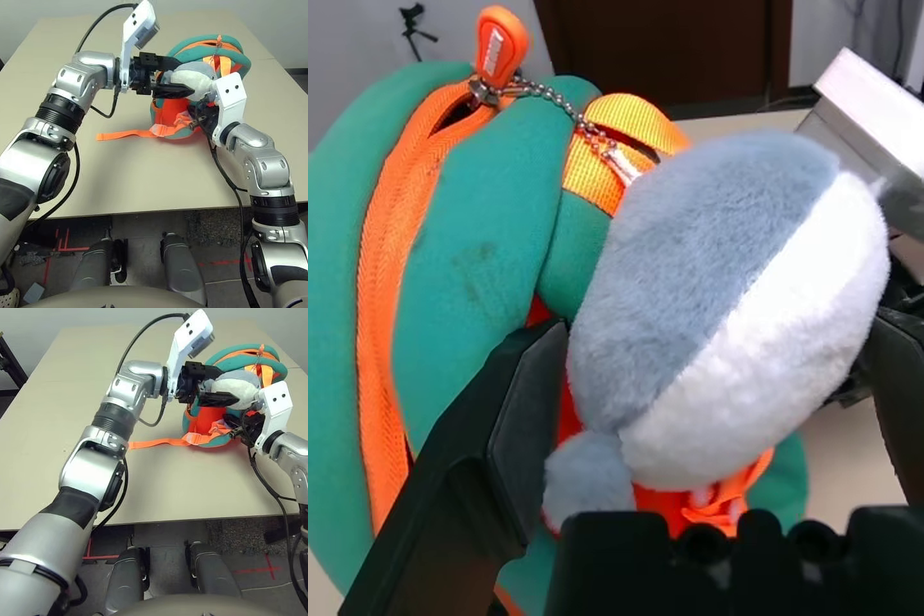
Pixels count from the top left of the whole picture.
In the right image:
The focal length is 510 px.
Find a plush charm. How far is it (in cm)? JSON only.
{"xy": [715, 310], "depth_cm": 9.3}
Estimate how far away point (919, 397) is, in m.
0.09
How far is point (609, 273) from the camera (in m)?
0.10
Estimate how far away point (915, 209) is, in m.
0.14
